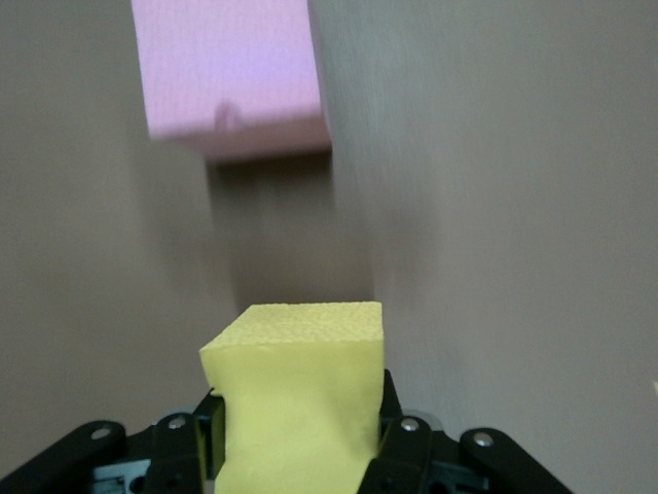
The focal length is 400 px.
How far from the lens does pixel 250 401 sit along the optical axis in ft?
0.407

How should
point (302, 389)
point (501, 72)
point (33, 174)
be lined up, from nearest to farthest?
point (302, 389) < point (501, 72) < point (33, 174)

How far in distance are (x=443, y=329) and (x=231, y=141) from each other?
0.431ft

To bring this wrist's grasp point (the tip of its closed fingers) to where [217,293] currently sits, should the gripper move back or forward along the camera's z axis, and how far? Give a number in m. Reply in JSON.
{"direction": "forward", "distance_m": 0.039}

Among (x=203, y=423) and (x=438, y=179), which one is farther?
(x=438, y=179)

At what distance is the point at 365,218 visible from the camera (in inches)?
7.65

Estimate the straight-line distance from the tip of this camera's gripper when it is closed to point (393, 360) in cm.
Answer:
5.4

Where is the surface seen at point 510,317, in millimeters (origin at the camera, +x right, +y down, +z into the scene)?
(87, 32, 193)

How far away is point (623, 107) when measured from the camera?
0.181m

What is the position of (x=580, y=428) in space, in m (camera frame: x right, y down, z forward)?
(0.123, 0.088, 0.195)

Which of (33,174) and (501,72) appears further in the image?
(33,174)

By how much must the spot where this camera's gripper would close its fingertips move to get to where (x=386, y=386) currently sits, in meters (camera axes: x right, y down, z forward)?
(0.029, -0.015, -0.024)

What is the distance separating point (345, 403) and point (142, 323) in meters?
0.135

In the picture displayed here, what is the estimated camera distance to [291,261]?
0.652 feet

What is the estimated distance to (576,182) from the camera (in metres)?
0.186

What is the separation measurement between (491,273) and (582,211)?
5.1cm

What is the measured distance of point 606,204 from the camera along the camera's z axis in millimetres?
186

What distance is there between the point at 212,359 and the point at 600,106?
199 mm

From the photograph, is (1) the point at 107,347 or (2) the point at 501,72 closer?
(2) the point at 501,72

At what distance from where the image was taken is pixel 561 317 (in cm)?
19.1

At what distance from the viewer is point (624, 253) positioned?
7.36 inches

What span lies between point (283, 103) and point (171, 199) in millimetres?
97

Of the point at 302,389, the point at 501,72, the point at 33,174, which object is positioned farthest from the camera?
the point at 33,174

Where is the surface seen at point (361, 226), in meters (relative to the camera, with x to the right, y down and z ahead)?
(0.014, -0.012, 0.195)

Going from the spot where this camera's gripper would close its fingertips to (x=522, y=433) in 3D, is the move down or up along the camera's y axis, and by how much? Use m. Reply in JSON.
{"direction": "down", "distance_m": 0.029}

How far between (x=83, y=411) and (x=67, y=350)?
0.113 ft

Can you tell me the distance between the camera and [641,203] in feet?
0.605
